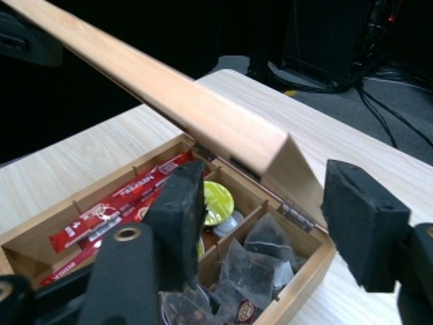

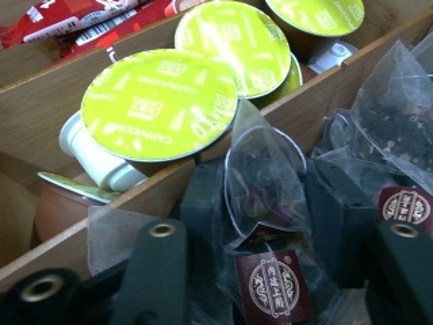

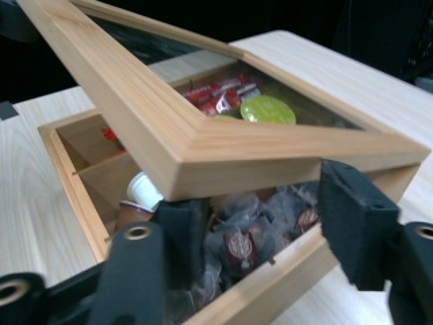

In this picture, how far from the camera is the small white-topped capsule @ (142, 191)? 0.24m
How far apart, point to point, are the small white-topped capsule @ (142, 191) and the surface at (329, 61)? 0.43m
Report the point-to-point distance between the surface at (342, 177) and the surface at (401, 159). 0.13m
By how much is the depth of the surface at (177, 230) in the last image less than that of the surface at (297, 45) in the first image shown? 1.65m
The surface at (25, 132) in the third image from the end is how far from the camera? 0.83m
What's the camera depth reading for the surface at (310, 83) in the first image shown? 1.80m
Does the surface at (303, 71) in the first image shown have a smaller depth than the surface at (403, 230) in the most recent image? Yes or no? no
